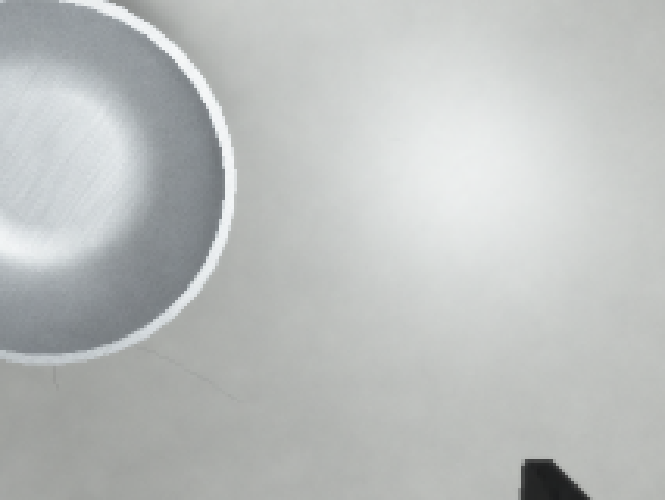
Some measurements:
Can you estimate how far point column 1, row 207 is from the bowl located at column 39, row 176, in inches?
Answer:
about 0.6 in
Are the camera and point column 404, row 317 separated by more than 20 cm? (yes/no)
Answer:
yes
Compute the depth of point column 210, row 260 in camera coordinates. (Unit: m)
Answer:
about 0.293 m
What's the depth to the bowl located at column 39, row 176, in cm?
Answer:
about 30.3 cm
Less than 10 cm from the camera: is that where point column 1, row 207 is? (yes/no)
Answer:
no
